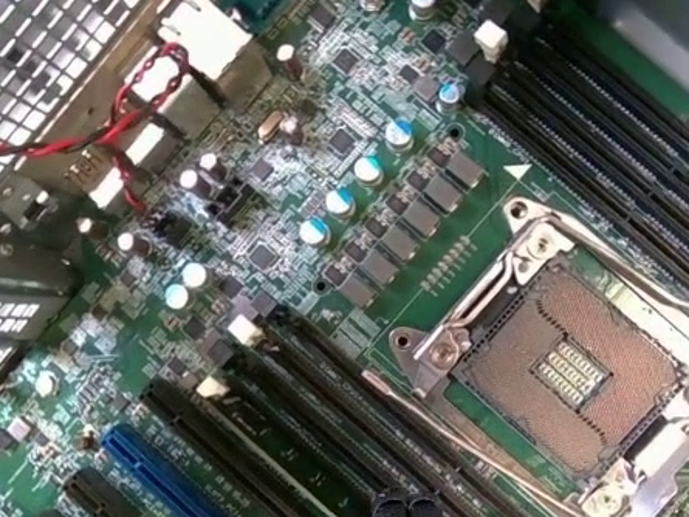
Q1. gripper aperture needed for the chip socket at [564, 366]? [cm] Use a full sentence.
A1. The chip socket at [564, 366] has a width of 5.8 cm.

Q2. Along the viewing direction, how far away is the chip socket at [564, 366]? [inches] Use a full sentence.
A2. From where the picture was taken, the chip socket at [564, 366] is about 7.7 in away.

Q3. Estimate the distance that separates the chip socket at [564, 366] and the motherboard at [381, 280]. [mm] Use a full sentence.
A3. The distance separating the chip socket at [564, 366] and the motherboard at [381, 280] is roughly 65 mm.

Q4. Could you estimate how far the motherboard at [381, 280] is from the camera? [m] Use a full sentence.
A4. Seen from the camera, the motherboard at [381, 280] lies at a depth of 0.194 m.

